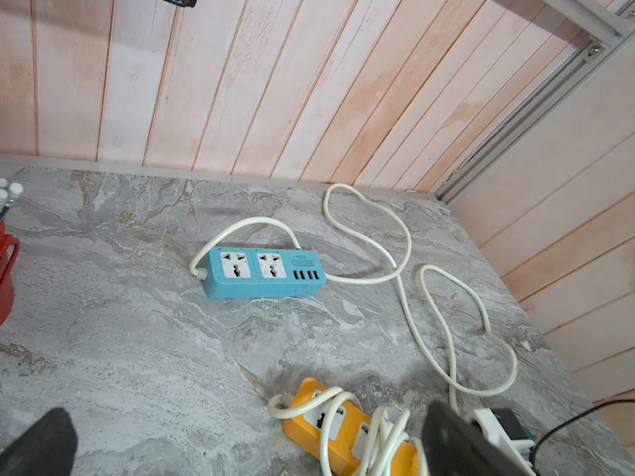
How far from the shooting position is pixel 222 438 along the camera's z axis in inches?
12.49

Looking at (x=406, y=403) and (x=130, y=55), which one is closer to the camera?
(x=130, y=55)

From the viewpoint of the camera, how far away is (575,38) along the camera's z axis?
0.67 metres

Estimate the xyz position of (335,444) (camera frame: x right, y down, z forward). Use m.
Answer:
(0.012, 0.173, 0.330)

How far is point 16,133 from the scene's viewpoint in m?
0.34

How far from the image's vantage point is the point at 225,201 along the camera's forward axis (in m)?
0.49

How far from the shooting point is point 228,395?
0.34 metres

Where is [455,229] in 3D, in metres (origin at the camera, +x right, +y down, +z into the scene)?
(0.275, -0.018, 0.795)

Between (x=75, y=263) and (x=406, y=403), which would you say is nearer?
(x=75, y=263)

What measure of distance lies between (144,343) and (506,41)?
0.68m

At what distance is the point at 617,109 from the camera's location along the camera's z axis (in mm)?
686

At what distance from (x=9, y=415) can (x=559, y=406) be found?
70.6cm

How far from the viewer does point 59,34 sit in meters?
0.30

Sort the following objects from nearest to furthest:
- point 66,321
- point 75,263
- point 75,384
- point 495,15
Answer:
point 75,384 < point 66,321 < point 75,263 < point 495,15

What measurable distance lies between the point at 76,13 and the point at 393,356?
522 mm

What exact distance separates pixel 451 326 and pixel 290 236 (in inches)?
11.47

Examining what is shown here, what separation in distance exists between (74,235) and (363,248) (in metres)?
0.42

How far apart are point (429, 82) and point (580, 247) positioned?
394mm

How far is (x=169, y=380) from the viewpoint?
318 millimetres

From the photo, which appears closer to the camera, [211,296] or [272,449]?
[272,449]

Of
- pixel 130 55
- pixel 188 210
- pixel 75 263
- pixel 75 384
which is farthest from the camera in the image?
pixel 188 210

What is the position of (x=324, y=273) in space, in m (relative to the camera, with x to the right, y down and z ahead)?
(0.005, 0.044, 0.470)

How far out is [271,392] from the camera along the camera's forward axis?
14.57 inches
